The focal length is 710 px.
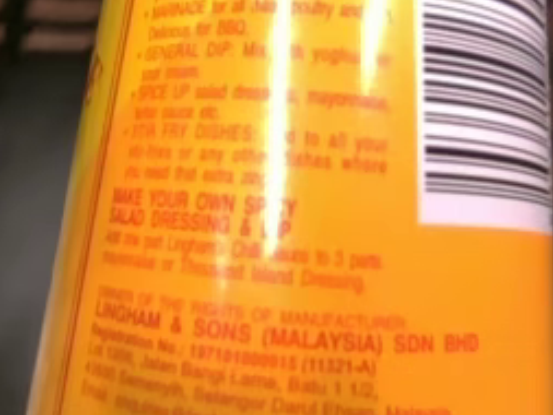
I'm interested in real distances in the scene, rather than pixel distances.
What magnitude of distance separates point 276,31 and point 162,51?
0.01 metres

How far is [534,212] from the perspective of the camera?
77 millimetres

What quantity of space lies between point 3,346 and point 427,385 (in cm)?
24.2

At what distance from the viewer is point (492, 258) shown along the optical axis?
7.1 centimetres

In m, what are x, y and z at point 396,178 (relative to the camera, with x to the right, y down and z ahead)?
(0.012, -0.003, 0.068)

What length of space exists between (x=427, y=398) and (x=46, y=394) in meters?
0.04

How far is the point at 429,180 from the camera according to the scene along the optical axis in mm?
69

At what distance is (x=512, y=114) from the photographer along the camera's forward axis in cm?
7.6

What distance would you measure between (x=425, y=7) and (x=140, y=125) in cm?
3.1

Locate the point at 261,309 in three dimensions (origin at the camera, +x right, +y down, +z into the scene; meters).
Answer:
(-0.001, 0.009, 0.064)

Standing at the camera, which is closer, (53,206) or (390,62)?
(390,62)

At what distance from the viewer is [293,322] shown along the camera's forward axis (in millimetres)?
64

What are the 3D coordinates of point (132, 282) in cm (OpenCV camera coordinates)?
(-1.4, 0.7, 6.9)

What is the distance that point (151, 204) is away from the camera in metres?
0.07

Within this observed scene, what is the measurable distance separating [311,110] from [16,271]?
9.47 inches

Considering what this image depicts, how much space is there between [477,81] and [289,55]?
2.0 cm

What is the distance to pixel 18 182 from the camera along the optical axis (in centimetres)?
28.9

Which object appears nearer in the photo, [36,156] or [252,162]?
[252,162]

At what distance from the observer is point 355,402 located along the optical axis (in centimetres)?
6.4

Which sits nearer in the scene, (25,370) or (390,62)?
(390,62)

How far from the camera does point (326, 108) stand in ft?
0.23
